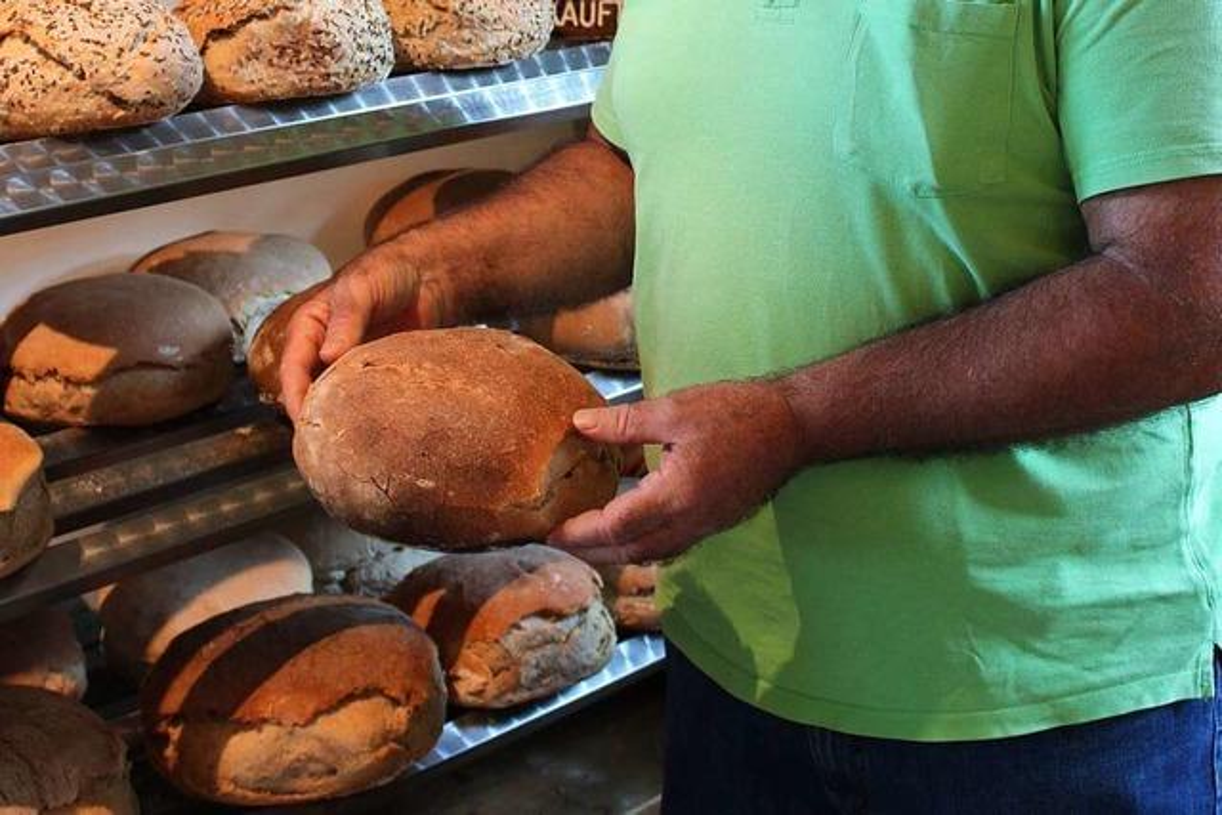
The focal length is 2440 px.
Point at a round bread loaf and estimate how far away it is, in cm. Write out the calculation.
Position in the image: (453, 439)
Edge pixels: (296, 432), (613, 451)
Span in the image = √((613 - 296)² + (451 - 432)²) = 318 px
Physical span ≈ 23.5 cm
Depth = focal length × physical span / span in the image = 2440 × 23.5 / 318 = 180.3 cm
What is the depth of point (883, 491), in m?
1.850
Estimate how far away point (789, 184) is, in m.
1.814
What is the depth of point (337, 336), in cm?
193.5
